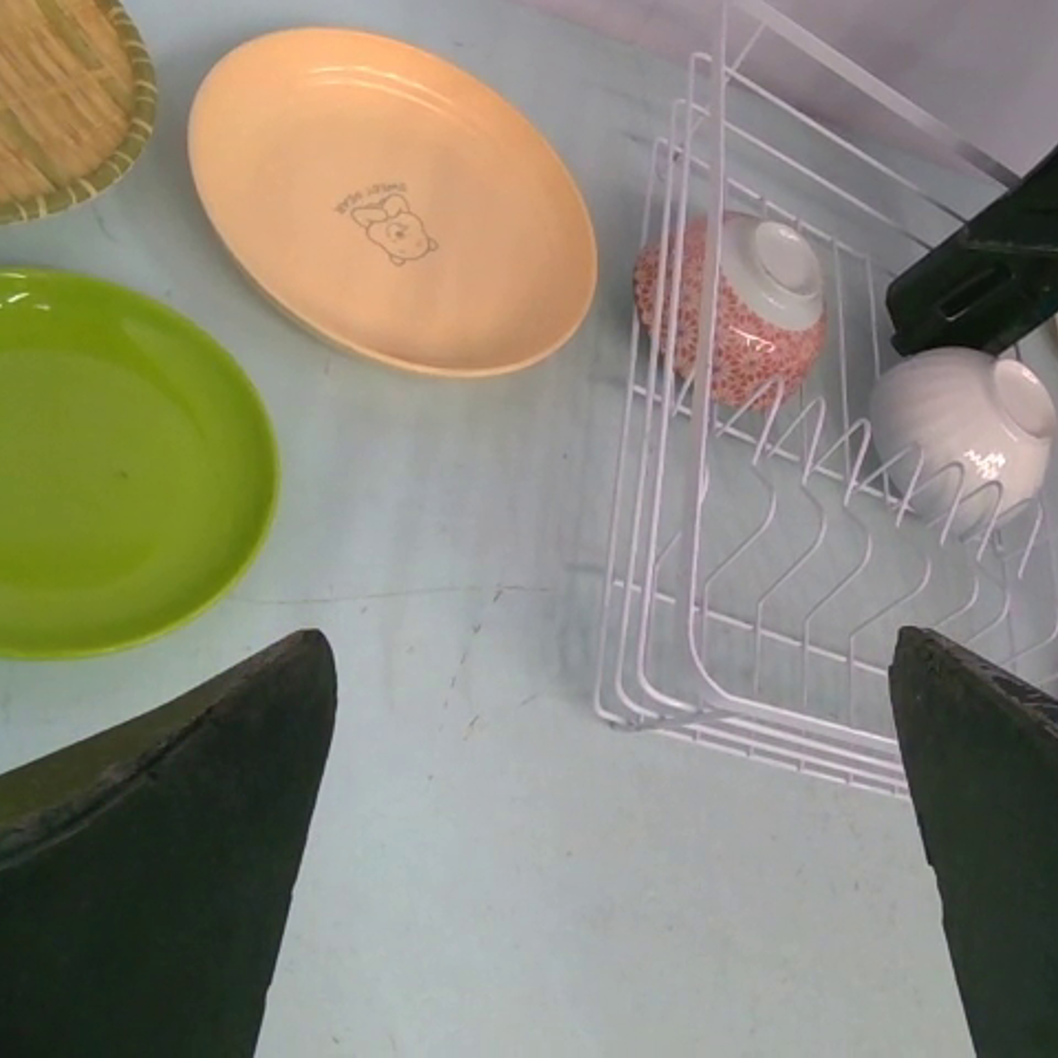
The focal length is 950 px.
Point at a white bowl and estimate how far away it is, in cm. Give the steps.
Position in the image: (964, 417)
Endpoints: (935, 354), (1003, 519)
Size in the image = sqrt((1003 - 935)^2 + (519 - 354)^2) = 178 px
Physical size ≈ 10.2 cm
Distance = focal length * physical size / size in the image = 950 * 10.2 / 178 = 54.4 cm
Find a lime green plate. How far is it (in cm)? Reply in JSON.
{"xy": [23, 441], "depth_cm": 33.7}
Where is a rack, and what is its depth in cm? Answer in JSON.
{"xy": [794, 545], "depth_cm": 52.9}
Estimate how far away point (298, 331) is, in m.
0.418
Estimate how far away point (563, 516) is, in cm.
45.4
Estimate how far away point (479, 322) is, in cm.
46.6
